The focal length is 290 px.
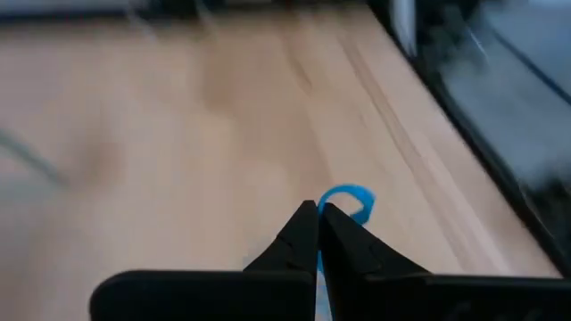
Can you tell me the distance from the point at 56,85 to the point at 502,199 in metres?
0.528

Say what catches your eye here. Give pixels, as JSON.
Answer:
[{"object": "blue strip", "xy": [318, 268]}]

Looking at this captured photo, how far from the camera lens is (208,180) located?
11.37 inches

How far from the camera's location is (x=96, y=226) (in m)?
0.254

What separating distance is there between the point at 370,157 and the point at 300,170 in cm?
8.2

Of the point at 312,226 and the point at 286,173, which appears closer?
the point at 312,226

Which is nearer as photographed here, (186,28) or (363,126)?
(363,126)

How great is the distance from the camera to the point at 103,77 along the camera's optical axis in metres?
0.360

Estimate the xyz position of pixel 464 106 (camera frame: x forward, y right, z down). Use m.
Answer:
(0.383, 0.236, -0.076)

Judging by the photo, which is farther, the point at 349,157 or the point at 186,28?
the point at 186,28

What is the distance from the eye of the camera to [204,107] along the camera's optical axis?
344 mm

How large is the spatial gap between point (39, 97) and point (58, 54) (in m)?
0.080

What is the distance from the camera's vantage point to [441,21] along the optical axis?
497mm

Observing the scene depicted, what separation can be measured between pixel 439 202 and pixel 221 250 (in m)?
0.221

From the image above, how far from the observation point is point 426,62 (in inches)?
16.96

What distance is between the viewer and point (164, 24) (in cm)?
43.1

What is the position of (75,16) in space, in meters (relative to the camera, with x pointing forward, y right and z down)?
(0.425, -0.317, -0.219)

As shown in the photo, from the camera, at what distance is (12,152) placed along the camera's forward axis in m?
0.290
